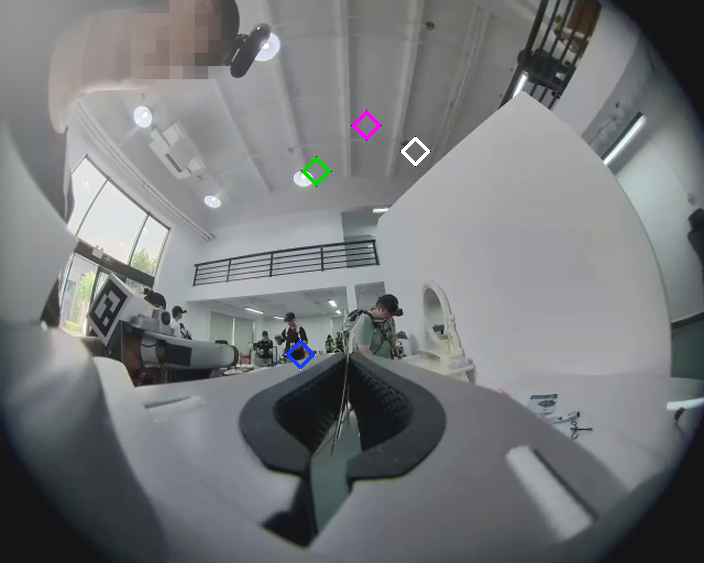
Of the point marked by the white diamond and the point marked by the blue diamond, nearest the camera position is the point marked by the blue diamond.
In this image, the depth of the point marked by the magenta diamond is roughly 3.67 m.
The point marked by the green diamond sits 4.94 m from the camera.
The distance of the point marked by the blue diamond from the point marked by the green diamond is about 5.39 m.
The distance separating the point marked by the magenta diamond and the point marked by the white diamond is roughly 1.75 m.
